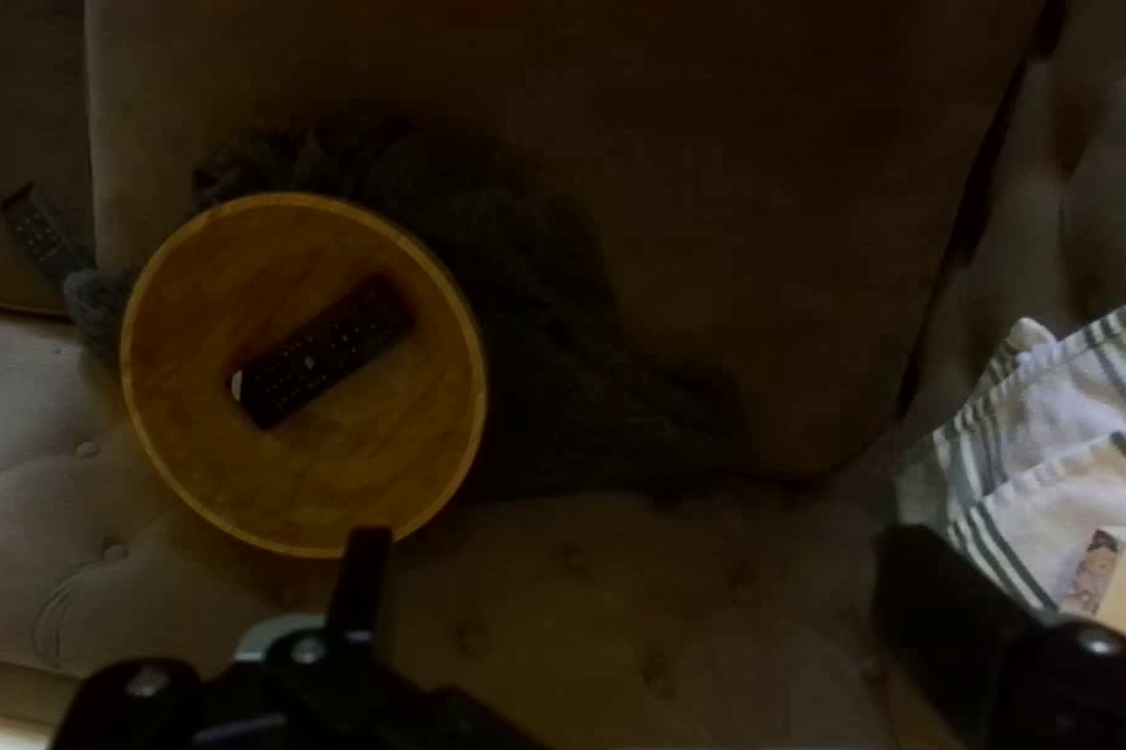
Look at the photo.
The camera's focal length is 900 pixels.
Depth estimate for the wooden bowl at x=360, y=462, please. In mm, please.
779 mm
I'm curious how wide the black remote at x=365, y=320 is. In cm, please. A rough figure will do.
5 cm
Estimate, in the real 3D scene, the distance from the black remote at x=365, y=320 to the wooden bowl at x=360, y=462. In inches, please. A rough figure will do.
5 in
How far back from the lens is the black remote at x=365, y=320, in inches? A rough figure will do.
29 in
